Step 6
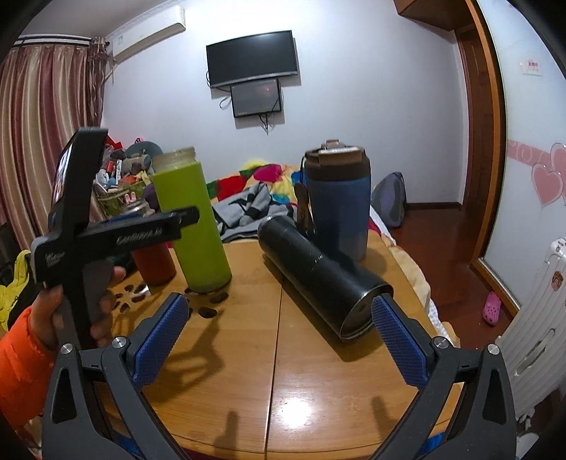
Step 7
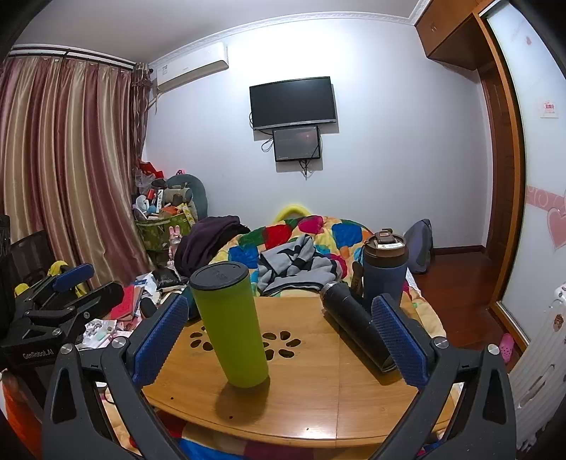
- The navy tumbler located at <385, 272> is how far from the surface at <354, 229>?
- about 0.75m
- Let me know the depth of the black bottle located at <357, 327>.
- about 0.29m
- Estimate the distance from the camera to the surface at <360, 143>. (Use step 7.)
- about 1.73m
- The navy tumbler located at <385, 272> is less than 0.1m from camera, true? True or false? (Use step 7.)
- false
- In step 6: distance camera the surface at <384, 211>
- about 1.67m
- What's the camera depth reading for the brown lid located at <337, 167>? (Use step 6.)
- about 0.22m
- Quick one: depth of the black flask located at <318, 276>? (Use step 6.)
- about 0.19m
